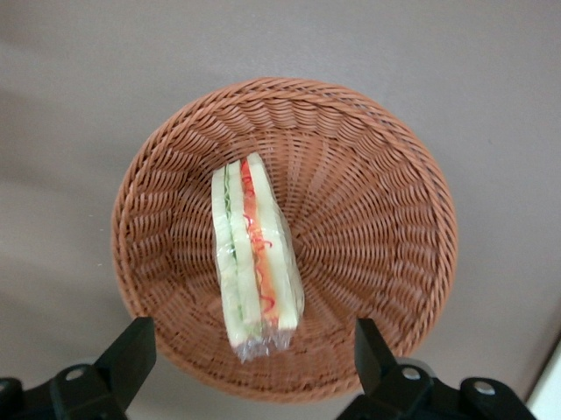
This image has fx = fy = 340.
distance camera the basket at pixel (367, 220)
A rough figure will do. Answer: Approximately 32 cm.
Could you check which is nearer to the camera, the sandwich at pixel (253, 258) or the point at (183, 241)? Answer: The closer one is the sandwich at pixel (253, 258).
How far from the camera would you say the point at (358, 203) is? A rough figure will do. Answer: I'd estimate 31 cm.
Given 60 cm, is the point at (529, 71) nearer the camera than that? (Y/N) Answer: Y
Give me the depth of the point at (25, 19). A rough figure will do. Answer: I'd estimate 30 cm.
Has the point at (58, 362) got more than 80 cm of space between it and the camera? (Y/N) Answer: N
